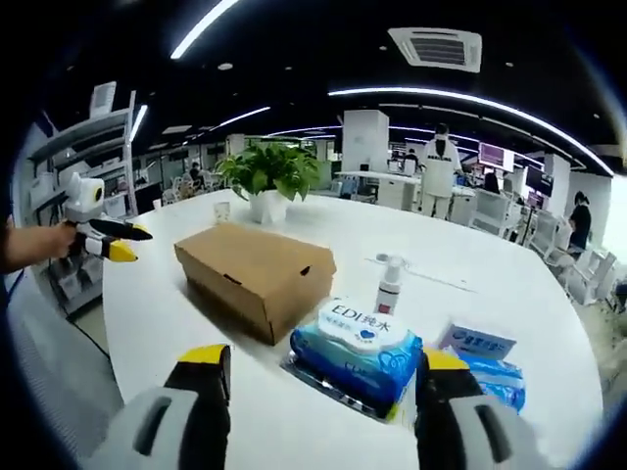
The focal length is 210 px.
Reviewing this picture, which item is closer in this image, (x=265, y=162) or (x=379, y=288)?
(x=379, y=288)

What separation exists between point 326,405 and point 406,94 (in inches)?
209.00

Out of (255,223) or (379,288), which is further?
(255,223)

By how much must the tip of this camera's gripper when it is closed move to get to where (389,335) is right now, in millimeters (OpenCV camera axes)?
(59, 32, 74)

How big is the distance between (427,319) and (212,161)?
7203 millimetres

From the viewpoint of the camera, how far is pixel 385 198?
122.28 inches

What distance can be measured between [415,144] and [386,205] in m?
3.945

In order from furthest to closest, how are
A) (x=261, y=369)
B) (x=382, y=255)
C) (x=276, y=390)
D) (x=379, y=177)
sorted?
(x=379, y=177) > (x=382, y=255) > (x=261, y=369) > (x=276, y=390)

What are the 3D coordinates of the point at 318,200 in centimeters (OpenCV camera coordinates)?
(-2.5, -30.2, 113.9)

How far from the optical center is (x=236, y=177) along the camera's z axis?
2.179ft

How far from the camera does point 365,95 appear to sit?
3791mm

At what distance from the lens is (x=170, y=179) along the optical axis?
4780mm

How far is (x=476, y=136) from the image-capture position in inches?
160.64

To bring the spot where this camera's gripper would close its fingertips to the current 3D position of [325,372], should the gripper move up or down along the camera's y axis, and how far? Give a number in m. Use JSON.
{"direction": "down", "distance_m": 0.082}

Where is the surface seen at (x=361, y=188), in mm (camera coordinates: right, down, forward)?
(853, -1443, 4355)

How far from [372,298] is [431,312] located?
0.375 ft

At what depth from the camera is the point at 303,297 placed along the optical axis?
0.293 metres

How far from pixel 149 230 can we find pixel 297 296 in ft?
3.063

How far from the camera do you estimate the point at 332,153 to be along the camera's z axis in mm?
5639

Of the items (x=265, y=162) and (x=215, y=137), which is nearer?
(x=265, y=162)

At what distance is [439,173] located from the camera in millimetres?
2170

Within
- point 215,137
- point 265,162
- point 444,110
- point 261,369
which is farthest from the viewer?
point 215,137

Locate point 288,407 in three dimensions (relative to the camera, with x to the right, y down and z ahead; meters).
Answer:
(-0.039, 0.171, 0.181)

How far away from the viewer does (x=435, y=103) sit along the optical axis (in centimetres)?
341.5

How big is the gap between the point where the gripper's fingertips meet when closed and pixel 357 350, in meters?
0.076

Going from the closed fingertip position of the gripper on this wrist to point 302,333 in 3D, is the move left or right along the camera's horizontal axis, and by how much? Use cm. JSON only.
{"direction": "left", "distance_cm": 3.6}

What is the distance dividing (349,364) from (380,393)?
4.7 cm
